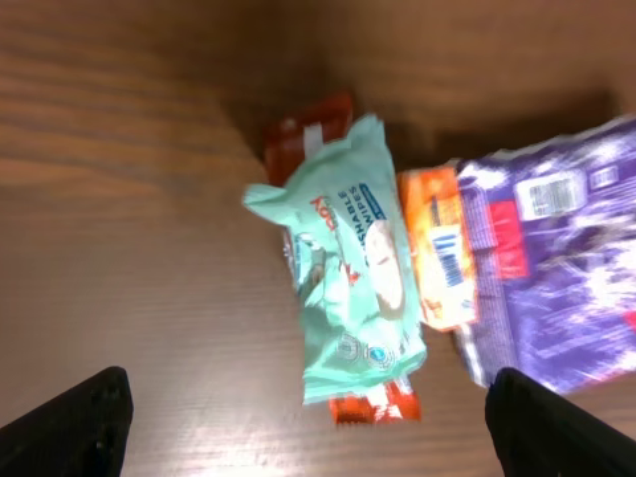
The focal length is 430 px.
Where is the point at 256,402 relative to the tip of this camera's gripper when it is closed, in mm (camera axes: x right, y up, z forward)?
(-31, -56, 140)

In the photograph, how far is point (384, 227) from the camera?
0.18 m

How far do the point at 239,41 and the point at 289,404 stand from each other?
0.647ft

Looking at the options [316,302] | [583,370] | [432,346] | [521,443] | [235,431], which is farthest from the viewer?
[432,346]

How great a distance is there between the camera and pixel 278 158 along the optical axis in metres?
0.21

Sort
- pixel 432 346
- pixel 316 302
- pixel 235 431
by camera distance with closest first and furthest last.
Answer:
pixel 316 302
pixel 235 431
pixel 432 346

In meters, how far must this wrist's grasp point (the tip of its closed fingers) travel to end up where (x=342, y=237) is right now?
0.09

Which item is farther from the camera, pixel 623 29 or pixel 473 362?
pixel 623 29

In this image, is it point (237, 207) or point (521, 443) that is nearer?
point (521, 443)

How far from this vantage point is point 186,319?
0.22 meters

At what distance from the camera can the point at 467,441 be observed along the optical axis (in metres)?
0.27

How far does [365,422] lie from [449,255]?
0.11 m

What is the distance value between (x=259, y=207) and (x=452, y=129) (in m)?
0.14

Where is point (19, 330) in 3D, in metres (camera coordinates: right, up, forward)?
(-0.146, -0.045, 0.205)

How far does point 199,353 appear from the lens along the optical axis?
0.23m

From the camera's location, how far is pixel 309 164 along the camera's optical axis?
174 millimetres

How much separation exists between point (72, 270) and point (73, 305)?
17 mm

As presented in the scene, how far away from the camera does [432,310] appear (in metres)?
0.20

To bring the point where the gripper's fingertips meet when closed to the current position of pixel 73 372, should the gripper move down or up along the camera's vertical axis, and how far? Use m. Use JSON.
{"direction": "down", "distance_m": 0.034}

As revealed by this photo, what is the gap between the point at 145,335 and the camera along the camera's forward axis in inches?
8.62

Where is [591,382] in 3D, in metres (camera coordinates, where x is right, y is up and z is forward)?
(0.136, -0.072, 0.216)

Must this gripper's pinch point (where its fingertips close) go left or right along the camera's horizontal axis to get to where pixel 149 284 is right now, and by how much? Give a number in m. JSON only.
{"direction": "left", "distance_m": 0.083}

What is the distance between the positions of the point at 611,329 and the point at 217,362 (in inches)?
7.76

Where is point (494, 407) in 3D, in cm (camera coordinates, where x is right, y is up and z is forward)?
(3.8, -3.6, 9.3)

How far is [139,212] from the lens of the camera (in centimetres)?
21.4

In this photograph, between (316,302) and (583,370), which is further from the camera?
(583,370)

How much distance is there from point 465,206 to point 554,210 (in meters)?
0.04
